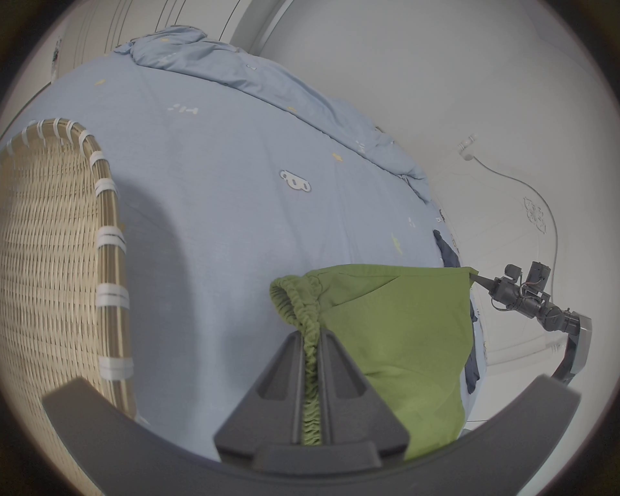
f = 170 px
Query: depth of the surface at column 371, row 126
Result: Roughly 58.3 centimeters from the viewpoint.
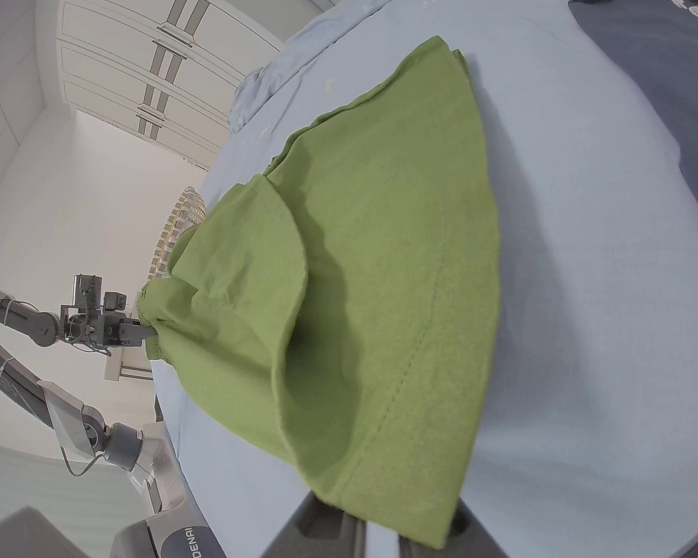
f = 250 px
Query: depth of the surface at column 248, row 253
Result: Roughly 19.9 centimeters from the viewpoint.
